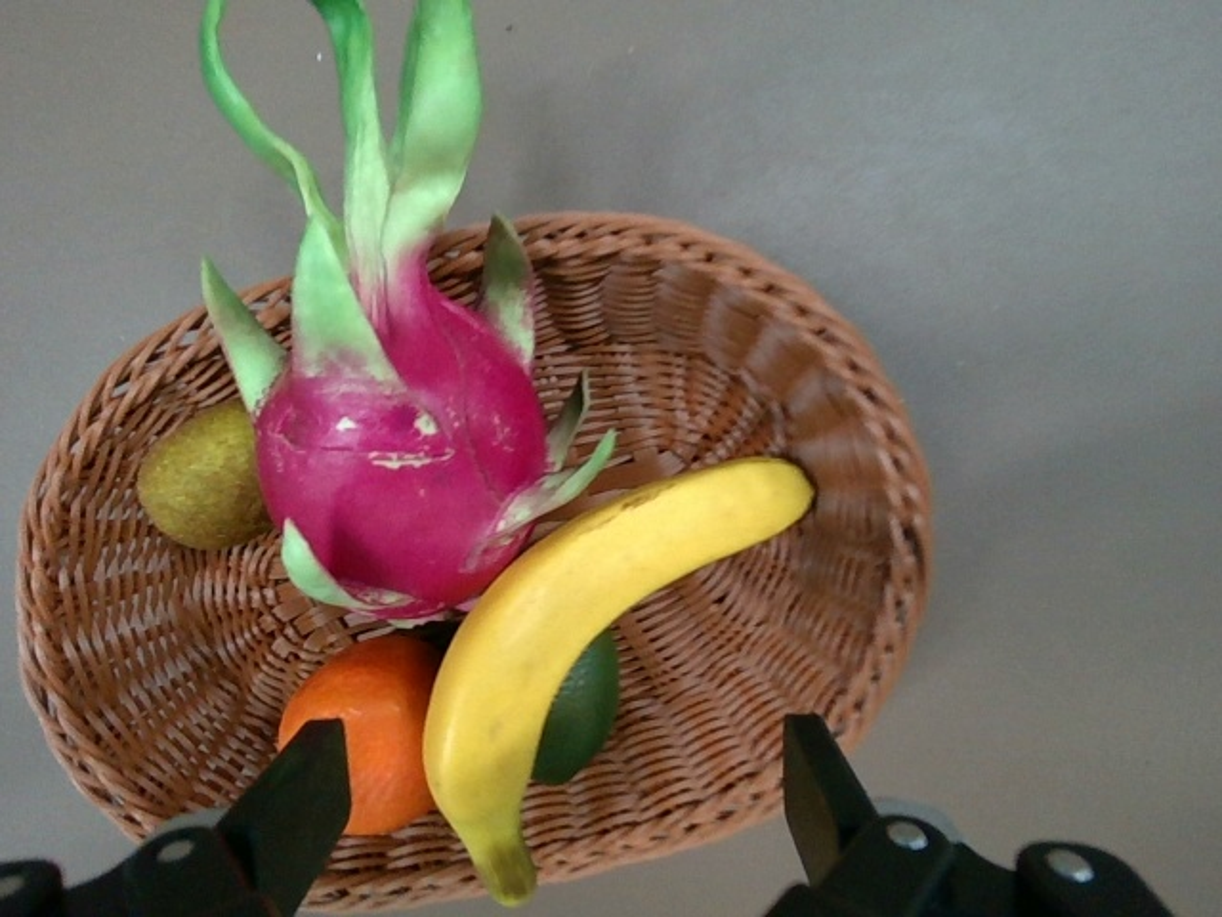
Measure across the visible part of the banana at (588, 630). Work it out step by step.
True size ~ 14.2 cm
Endpoints: (451, 822), (702, 471)
Size in pixels = sqrt((702 - 451)**2 + (822 - 471)**2) = 432 px
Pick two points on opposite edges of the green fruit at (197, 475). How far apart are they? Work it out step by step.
True size ~ 4.7 cm
Endpoints: (187, 421), (211, 547)
Size in pixels = sqrt((211 - 187)**2 + (547 - 421)**2) = 128 px
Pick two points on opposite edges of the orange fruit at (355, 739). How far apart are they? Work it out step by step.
True size ~ 6.7 cm
Endpoints: (351, 834), (361, 643)
Size in pixels = sqrt((361 - 351)**2 + (834 - 643)**2) = 191 px
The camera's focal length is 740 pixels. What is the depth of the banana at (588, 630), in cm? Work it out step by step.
Depth = focal length * true size / size in pixels = 740 * 14.2 / 432 = 24.3 cm
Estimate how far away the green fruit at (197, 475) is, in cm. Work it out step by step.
Depth = focal length * true size / size in pixels = 740 * 4.7 / 128 = 27.2 cm
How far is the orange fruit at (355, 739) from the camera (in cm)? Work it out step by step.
Depth = focal length * true size / size in pixels = 740 * 6.7 / 191 = 26.0 cm
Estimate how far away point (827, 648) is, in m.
0.289
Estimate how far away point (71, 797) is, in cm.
34.9
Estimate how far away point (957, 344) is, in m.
0.327
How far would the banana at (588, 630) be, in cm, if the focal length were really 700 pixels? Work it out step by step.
Depth = focal length * true size / size in pixels = 700 * 14.2 / 432 = 23.0 cm
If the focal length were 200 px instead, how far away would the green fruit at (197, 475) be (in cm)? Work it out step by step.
Depth = focal length * true size / size in pixels = 200 * 4.7 / 128 = 7.3 cm
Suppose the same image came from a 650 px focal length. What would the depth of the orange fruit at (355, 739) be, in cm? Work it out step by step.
Depth = focal length * true size / size in pixels = 650 * 6.7 / 191 = 22.8 cm
